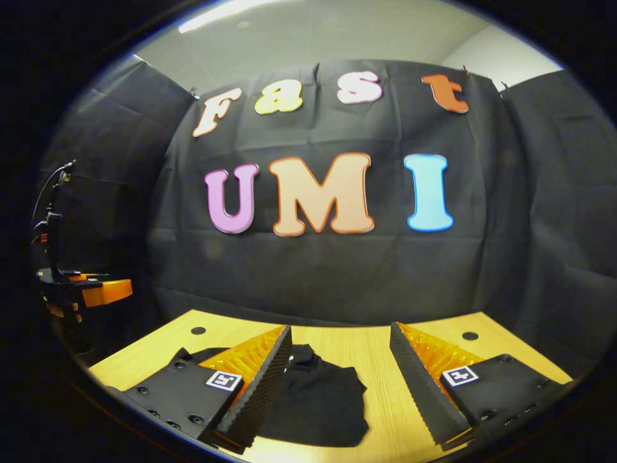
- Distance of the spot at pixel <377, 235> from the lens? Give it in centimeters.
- Somewhere near 66.2 cm.
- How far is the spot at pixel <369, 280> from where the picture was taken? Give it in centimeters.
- It's about 66.6 cm away.
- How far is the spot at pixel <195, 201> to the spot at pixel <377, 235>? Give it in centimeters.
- Best guess: 78.8 cm.
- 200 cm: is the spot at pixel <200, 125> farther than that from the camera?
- Nope.
